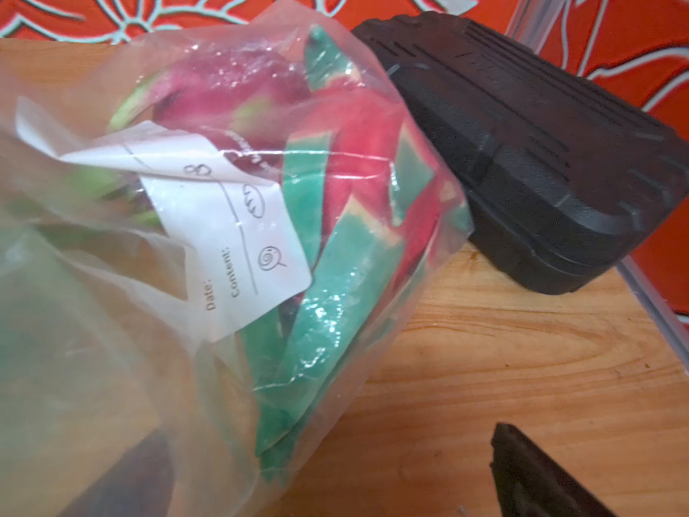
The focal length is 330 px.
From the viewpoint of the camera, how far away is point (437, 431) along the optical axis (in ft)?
0.542

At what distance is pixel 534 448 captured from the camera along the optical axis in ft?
0.269

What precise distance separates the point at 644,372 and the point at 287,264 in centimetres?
21.5

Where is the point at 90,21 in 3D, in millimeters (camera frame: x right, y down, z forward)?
(-288, -251, 366)

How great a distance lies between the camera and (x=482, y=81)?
235 millimetres

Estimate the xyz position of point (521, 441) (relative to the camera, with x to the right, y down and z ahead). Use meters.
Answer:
(0.044, 0.043, 0.085)

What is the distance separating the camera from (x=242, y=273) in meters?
0.134

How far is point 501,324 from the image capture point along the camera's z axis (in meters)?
0.205

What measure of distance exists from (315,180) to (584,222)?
0.139m

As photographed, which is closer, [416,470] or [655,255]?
[416,470]

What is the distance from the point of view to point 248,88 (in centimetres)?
15.9

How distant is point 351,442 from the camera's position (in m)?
0.157

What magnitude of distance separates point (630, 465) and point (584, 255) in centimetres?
9.8

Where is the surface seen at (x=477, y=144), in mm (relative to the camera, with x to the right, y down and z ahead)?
(80, -64, 202)

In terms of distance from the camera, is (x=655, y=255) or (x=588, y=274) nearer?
(x=588, y=274)

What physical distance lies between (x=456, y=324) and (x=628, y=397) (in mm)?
96

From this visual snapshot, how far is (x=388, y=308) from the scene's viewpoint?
15.2 cm

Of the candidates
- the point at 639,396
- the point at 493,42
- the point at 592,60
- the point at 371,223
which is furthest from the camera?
the point at 592,60

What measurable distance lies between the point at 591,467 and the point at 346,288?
5.82 inches

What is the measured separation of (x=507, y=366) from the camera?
18.9 centimetres

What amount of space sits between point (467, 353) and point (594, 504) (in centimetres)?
12.6

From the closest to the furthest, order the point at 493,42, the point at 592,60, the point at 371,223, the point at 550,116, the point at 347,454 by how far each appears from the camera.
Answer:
the point at 371,223, the point at 347,454, the point at 550,116, the point at 493,42, the point at 592,60

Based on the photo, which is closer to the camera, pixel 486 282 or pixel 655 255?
pixel 486 282
